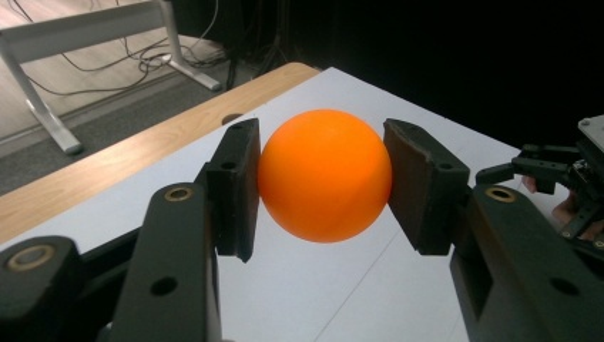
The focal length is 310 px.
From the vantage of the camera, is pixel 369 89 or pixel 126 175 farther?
pixel 369 89

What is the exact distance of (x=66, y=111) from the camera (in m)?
1.624

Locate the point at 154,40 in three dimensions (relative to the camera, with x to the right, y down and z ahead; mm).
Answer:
(-1112, -987, 2318)

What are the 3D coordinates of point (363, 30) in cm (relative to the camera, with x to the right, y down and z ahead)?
(28.5, -64.7, 141.7)

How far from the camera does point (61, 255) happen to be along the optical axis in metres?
0.058

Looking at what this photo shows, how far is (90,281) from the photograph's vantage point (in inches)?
2.61

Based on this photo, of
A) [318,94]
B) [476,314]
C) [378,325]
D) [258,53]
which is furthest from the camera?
[258,53]

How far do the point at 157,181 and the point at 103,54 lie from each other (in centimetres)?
223.6

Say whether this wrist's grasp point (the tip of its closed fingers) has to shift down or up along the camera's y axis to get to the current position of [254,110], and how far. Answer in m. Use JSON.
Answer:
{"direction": "up", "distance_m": 0.100}

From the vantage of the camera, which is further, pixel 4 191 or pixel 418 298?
pixel 4 191

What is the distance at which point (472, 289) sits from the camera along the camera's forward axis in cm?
7.3

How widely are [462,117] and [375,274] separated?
111.8 cm

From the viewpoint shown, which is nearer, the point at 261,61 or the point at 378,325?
the point at 378,325

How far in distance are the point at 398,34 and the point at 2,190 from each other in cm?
173.0

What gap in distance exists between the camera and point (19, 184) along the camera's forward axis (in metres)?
1.250

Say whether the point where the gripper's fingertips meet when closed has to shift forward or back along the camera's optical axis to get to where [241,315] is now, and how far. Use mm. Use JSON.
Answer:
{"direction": "forward", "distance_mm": 177}

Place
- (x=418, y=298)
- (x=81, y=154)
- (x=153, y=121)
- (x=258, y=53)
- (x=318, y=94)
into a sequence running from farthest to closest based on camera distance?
(x=258, y=53) → (x=153, y=121) → (x=81, y=154) → (x=318, y=94) → (x=418, y=298)

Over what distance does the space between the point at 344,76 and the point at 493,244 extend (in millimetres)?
610

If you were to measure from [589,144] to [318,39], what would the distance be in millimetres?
1478

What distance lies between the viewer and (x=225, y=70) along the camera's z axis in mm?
2079

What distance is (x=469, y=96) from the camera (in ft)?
3.839

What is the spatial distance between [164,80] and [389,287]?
2.000 m

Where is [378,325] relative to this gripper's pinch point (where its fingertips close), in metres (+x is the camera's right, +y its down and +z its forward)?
(0.066, 0.148, 0.179)

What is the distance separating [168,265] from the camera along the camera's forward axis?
0.056 metres

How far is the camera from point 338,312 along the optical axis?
29.2cm

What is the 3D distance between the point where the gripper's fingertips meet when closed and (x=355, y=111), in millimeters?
457

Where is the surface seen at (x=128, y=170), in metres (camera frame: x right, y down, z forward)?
(-0.247, -0.001, 0.438)
